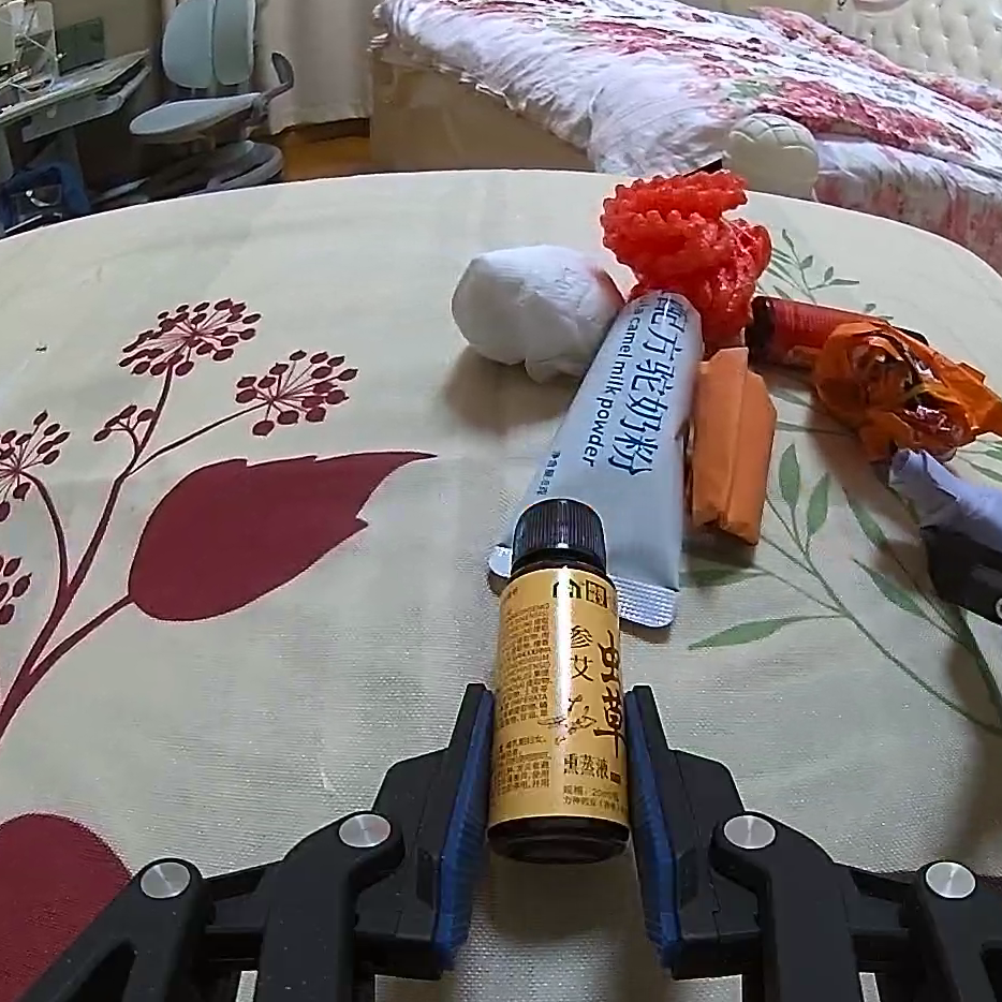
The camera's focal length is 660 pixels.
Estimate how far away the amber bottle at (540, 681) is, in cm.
11.5
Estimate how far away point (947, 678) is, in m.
0.143
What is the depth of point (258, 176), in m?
1.796
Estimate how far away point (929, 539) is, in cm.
15.9
